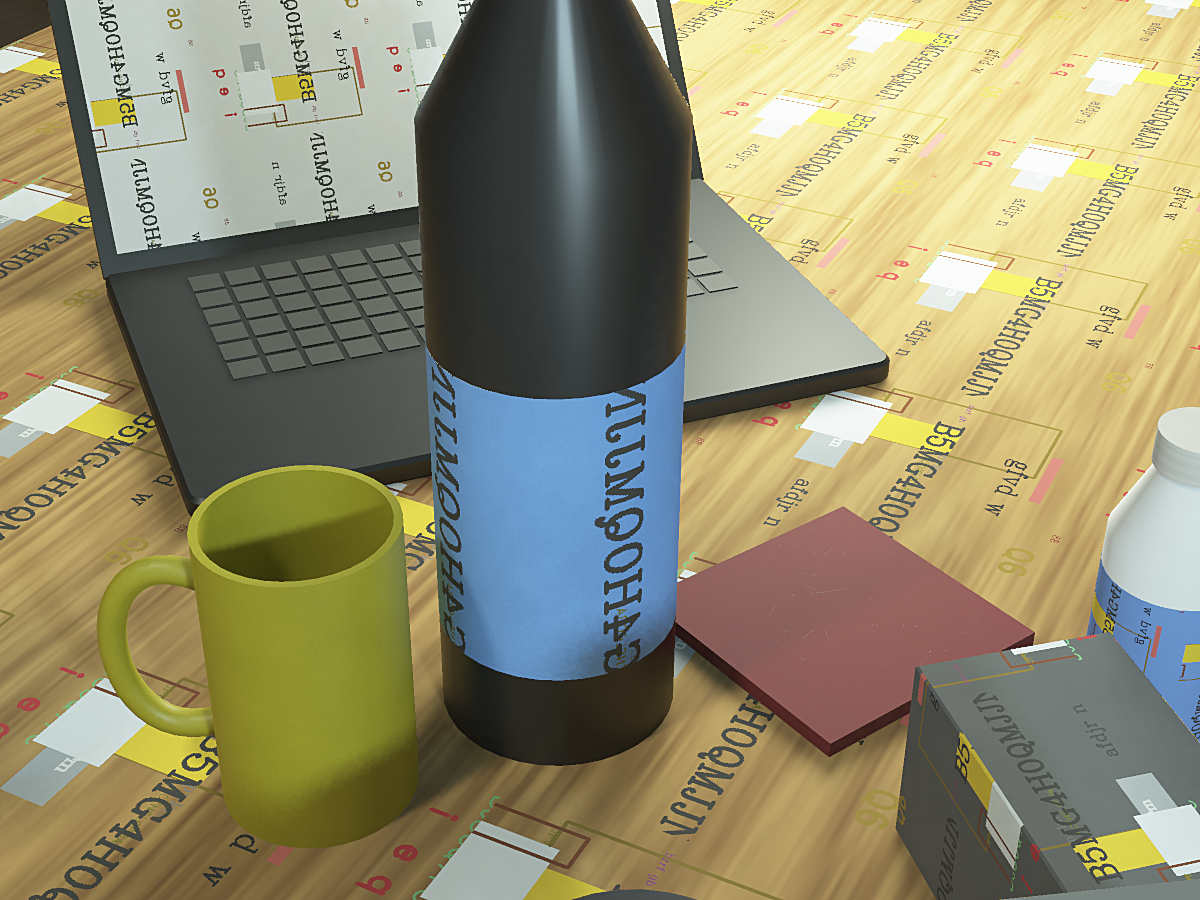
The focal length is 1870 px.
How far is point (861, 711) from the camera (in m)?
0.694
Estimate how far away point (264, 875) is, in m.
0.631
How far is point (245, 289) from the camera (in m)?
0.960
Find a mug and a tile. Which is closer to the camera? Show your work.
Mug: pixel (291, 652), depth ≈ 59.6 cm
Tile: pixel (835, 626), depth ≈ 73.7 cm
Compare the depths: 59.6 < 73.7
Closer: mug
